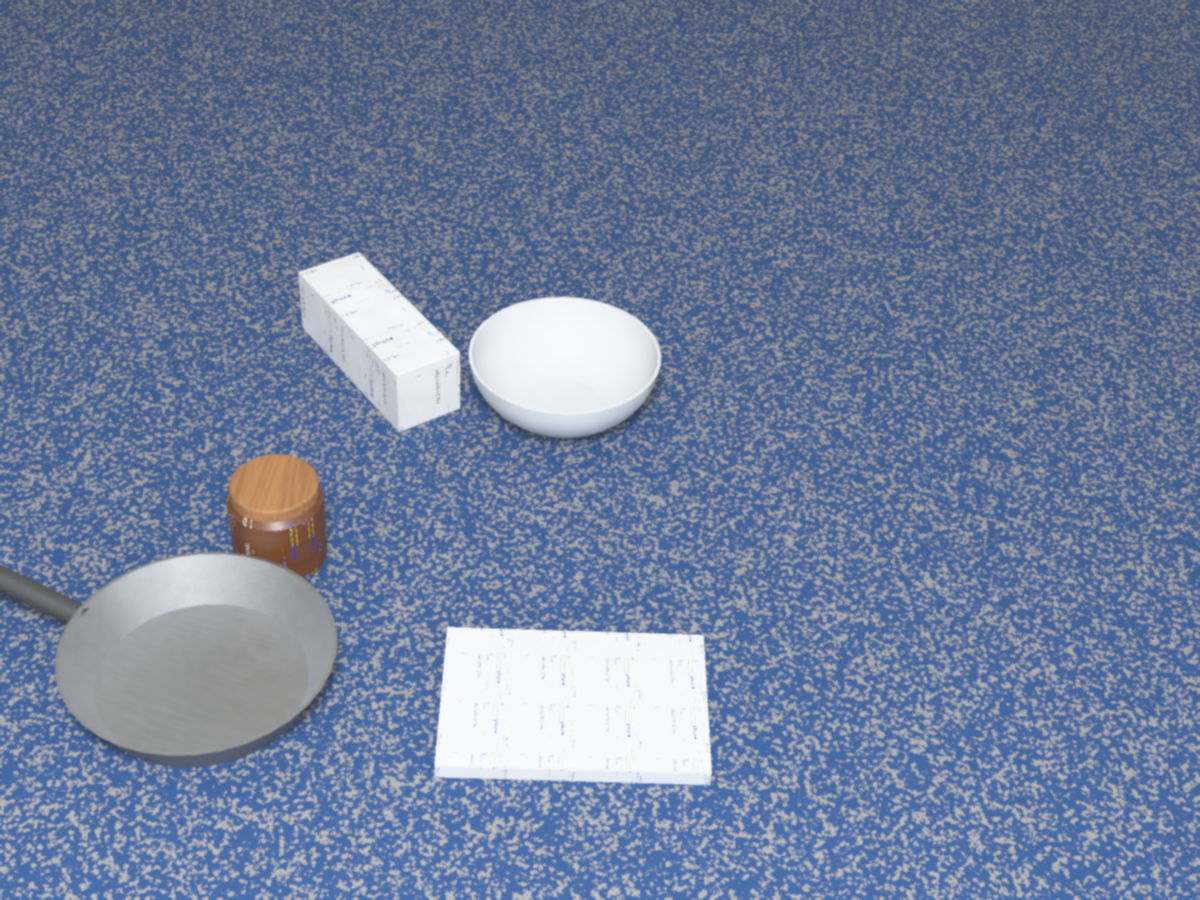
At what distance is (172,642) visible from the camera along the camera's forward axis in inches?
62.81

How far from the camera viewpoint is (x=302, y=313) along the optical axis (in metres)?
1.951

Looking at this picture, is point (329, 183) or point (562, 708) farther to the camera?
point (329, 183)

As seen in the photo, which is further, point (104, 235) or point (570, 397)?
point (104, 235)

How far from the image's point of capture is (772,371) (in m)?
1.943

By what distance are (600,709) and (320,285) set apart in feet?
2.023

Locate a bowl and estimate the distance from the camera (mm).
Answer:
[564, 365], 1920 mm

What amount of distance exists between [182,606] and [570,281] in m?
0.649

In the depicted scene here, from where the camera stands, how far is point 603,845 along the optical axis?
1.451 metres

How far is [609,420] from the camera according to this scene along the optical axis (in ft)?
5.863

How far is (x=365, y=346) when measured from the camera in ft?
6.006

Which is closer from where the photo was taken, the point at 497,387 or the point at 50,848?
the point at 50,848

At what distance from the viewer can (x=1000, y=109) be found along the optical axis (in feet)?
7.898

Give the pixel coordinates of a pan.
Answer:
(189, 655)

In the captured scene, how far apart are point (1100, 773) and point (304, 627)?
71.3 centimetres

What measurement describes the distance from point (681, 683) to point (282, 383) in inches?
23.29

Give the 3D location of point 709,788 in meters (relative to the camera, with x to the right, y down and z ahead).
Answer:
(0.093, 0.287, 1.500)

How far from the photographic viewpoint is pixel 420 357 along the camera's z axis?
181.1 centimetres

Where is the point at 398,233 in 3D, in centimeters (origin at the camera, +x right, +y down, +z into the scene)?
(-24.1, -25.9, 211.7)
